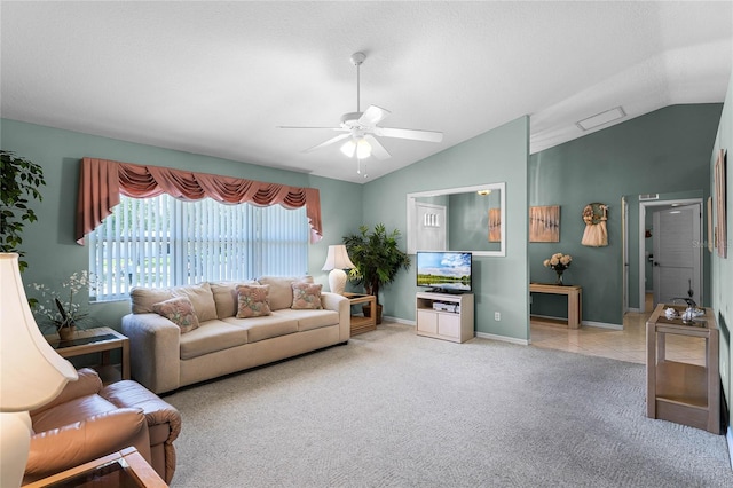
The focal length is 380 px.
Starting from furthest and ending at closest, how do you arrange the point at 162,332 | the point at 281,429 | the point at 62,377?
the point at 162,332 → the point at 281,429 → the point at 62,377

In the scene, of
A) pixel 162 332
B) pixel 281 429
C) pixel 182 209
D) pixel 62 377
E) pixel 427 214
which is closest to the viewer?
pixel 62 377

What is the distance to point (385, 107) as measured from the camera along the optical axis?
4.07 meters

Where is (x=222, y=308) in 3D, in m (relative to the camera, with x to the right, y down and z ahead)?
(-1.66, 0.75, 4.44)

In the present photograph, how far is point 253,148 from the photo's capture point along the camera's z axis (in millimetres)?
4727

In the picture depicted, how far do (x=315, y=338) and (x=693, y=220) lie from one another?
6939 mm

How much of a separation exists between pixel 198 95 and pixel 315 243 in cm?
303

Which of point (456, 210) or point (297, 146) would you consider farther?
point (456, 210)

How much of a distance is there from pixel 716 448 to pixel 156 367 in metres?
4.08

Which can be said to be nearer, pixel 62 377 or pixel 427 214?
pixel 62 377

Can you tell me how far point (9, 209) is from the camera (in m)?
3.46

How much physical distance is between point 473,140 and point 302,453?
4.50m

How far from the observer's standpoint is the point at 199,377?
3527 mm

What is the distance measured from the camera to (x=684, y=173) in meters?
5.38

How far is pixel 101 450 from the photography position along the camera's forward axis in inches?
62.3

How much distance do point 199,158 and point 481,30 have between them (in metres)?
3.45

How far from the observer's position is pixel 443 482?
211cm

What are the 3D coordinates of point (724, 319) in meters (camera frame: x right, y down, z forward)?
(2.74, 0.58, 2.94)

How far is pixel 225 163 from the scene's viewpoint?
194 inches

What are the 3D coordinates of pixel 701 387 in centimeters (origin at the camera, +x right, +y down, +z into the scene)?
(263, 113, 301)

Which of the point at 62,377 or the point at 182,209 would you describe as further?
the point at 182,209

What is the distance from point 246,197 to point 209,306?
1.48 metres

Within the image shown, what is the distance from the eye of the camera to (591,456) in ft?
7.77
